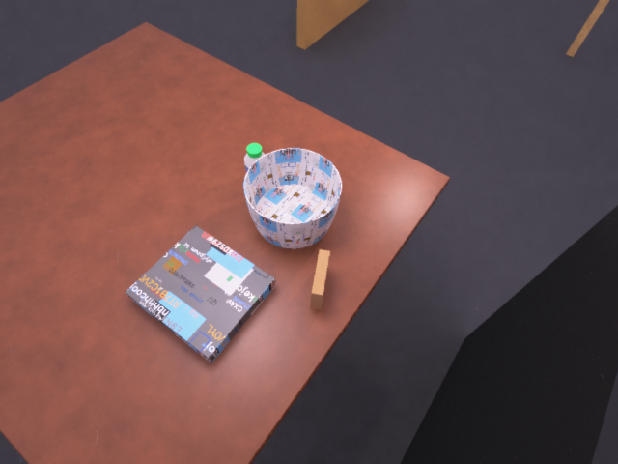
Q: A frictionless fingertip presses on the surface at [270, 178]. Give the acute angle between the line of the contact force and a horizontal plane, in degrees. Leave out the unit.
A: 8
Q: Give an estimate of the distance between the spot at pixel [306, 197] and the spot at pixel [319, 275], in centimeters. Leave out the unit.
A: 22.6
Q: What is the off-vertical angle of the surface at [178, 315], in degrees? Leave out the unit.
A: 90
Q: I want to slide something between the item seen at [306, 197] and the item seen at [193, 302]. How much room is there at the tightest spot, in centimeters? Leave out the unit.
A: 6.2
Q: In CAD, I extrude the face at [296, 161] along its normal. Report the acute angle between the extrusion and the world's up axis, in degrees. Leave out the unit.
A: 86
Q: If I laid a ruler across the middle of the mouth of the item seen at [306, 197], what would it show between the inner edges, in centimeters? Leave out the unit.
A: 18.1
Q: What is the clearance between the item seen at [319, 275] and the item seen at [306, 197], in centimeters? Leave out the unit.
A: 3.9
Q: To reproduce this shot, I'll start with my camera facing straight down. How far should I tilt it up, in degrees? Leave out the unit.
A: 33
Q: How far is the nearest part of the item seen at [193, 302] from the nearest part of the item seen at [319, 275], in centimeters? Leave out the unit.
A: 7.1
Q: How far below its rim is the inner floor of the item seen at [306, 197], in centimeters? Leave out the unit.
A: 9.8
